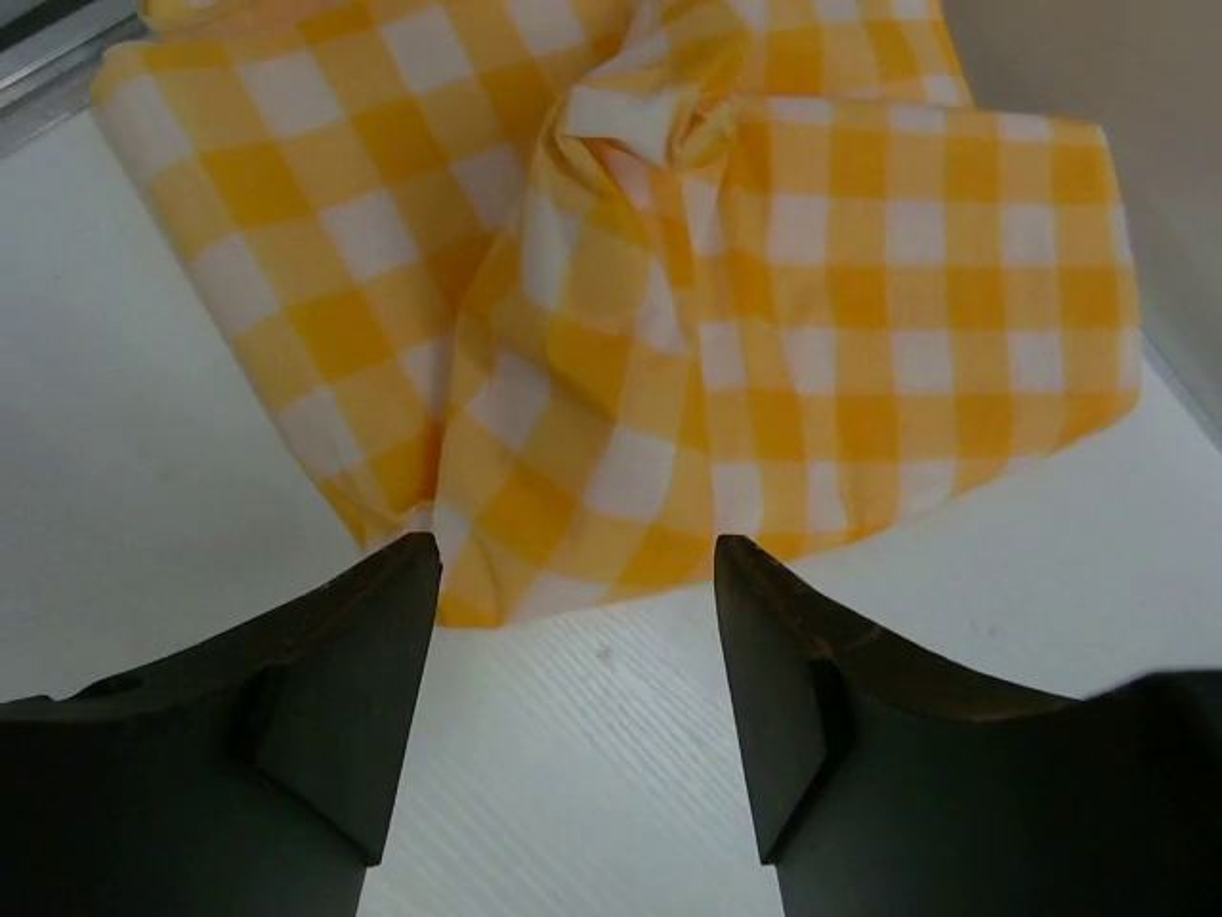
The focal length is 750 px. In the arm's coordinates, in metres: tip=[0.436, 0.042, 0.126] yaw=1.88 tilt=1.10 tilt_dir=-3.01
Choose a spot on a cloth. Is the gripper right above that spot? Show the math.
Cloth: pixel (587, 287)
Spot straight below the gripper: (506, 569)
Gap right in the image ≈ 0.012 m
Gap up in the image ≈ 0.074 m
Image right, in the arm's axes = (cos(yaw), sin(yaw)) = (cos(1.88), sin(1.88)) = (-0.304, 0.953)
Image up, in the arm's axes = (-sin(yaw), cos(yaw)) = (-0.953, -0.304)
Move = gap right · image right + gap up · image up = 0.012 · (-0.304, 0.953) + 0.074 · (-0.953, -0.304) = (-0.074, -0.011) m
Goal = tip + move = (0.436, 0.042) + (-0.074, -0.011) = (0.362, 0.031) m
Distance to move = √((-0.074)² + (-0.011)²) = 0.075 m
Lined up (within 0.02 m)? 0.075 ≥ 0.02, so no
